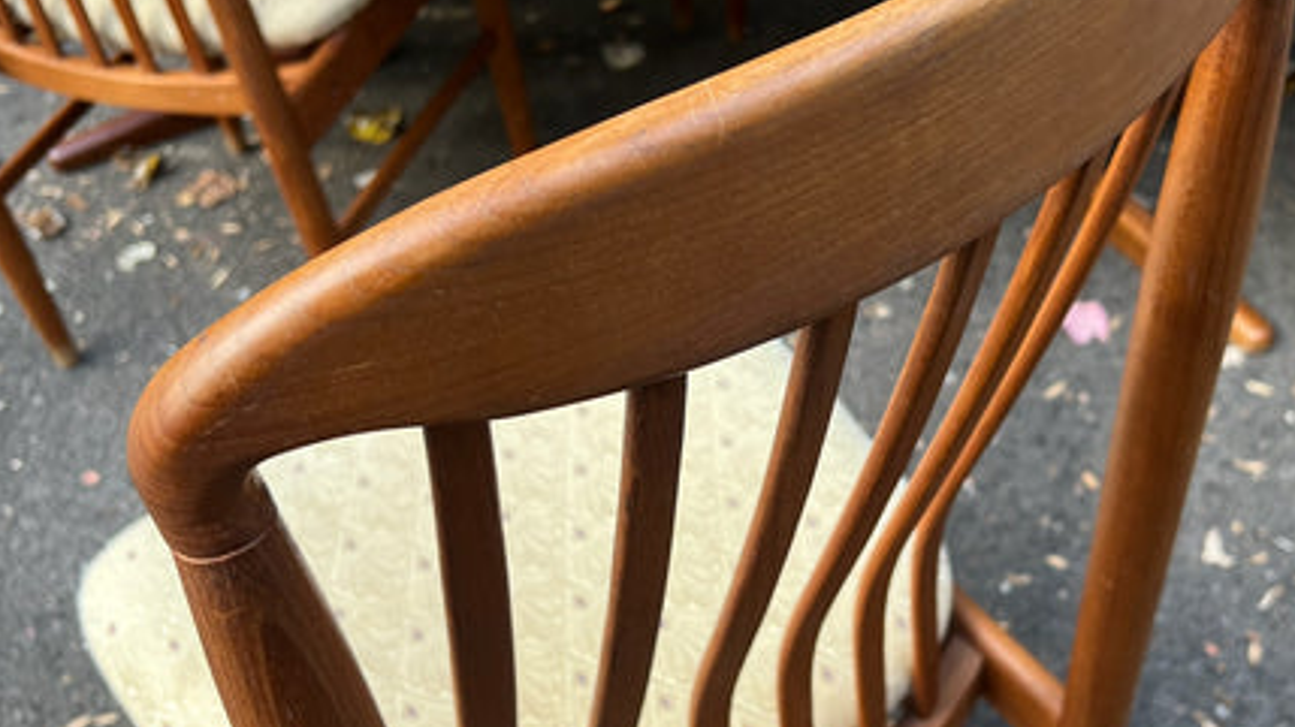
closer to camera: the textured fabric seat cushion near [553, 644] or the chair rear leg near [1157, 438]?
The chair rear leg

